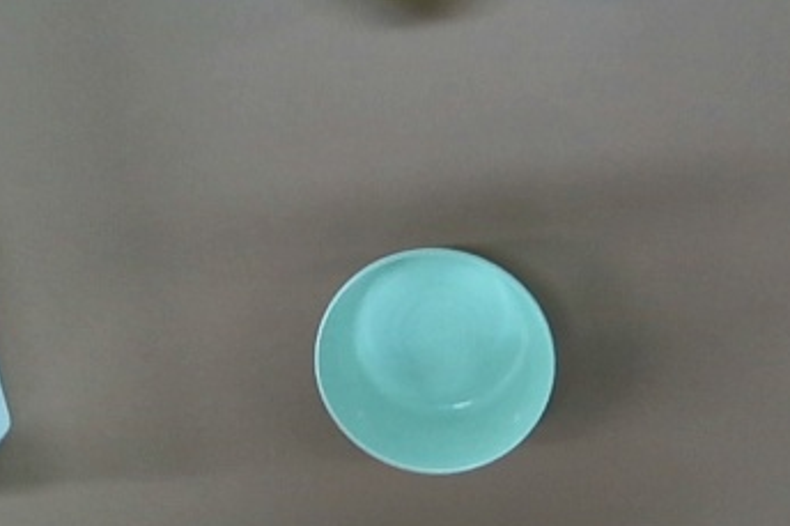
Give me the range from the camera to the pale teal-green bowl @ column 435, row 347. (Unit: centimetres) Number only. 50.1
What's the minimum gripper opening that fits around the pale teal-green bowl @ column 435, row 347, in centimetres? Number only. 12.8
